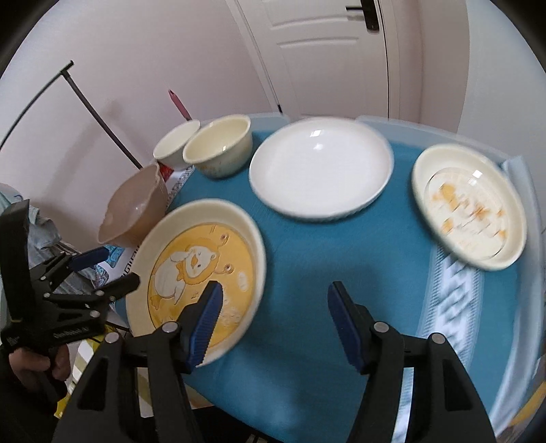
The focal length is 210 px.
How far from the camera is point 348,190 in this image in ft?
0.654

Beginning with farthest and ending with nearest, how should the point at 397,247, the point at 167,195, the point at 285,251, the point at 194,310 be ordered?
the point at 167,195
the point at 285,251
the point at 397,247
the point at 194,310

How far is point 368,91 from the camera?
764 millimetres

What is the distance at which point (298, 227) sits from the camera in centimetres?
20.2

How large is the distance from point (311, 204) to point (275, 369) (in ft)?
0.511

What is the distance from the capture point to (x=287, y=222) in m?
0.208

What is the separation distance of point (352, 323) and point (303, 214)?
0.404 feet

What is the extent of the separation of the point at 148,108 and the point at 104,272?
1.925ft

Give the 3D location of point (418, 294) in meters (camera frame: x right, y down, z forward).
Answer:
(0.118, 0.052, 0.135)

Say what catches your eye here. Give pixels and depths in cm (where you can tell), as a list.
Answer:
- plain white round plate [321, 167]: 22.6 cm
- teal tablecloth [307, 259]: 18.3 cm
- small cream patterned plate [468, 204]

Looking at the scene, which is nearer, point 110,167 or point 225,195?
point 225,195

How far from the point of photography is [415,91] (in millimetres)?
623

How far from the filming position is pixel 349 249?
0.575ft

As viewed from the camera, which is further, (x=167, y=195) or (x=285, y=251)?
(x=167, y=195)

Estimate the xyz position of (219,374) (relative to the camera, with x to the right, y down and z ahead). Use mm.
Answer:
(-48, 129, 152)

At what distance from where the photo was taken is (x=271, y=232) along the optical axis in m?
0.208

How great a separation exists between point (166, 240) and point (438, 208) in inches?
12.21

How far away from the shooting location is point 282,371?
0.141m
